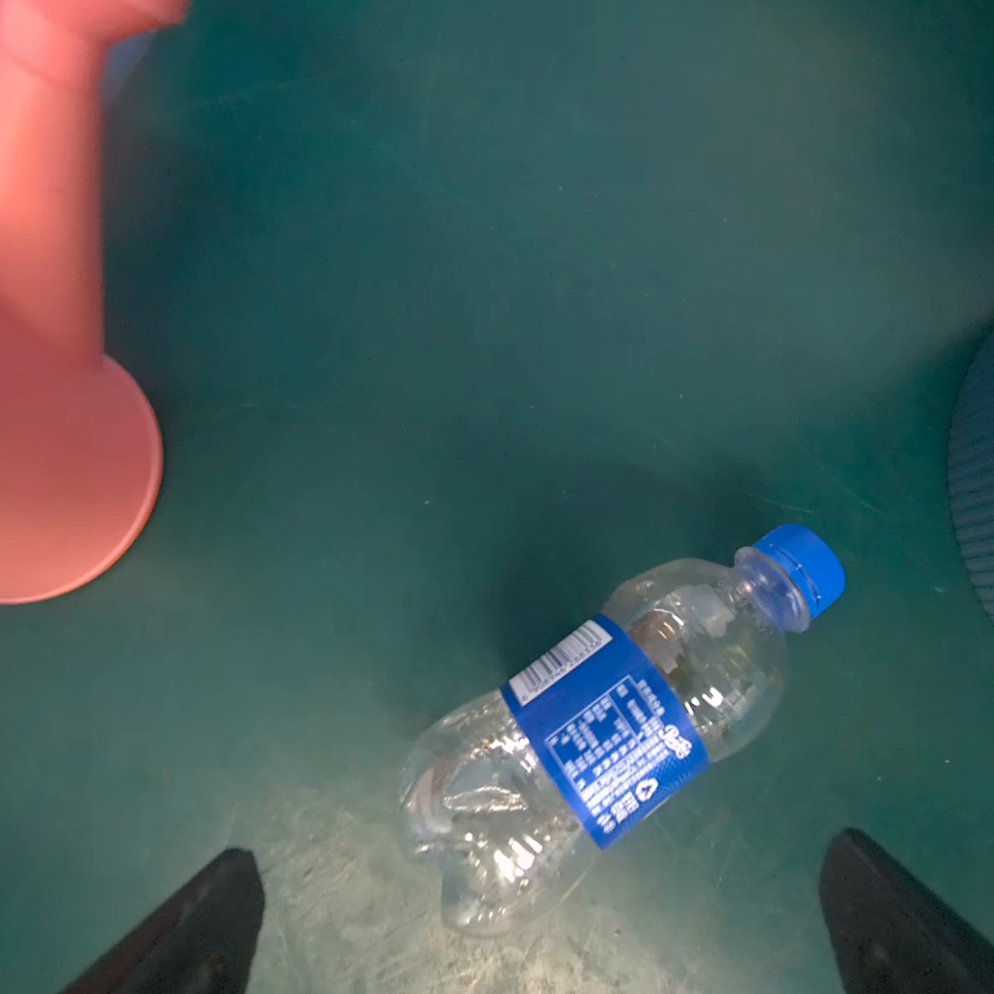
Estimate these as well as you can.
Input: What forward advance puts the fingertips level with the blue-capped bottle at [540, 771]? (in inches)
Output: 2
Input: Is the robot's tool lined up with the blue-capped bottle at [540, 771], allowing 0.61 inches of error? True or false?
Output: False.
